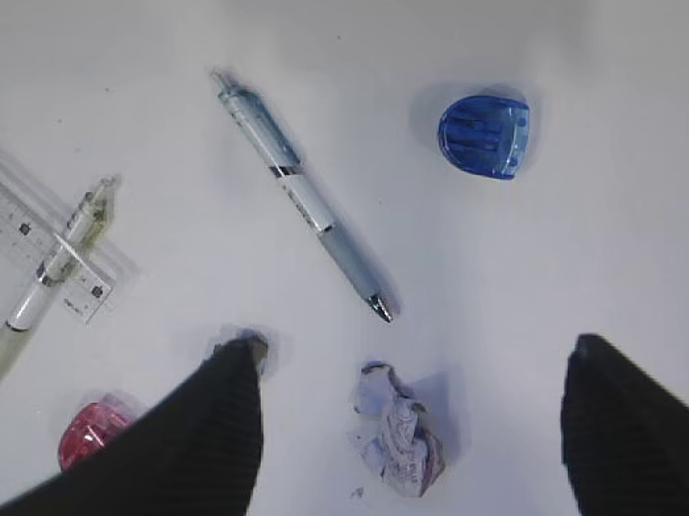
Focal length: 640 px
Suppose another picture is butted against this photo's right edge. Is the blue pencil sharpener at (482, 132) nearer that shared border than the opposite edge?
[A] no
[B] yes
[B]
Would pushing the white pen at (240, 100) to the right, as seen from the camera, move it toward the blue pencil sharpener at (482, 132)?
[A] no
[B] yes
[B]
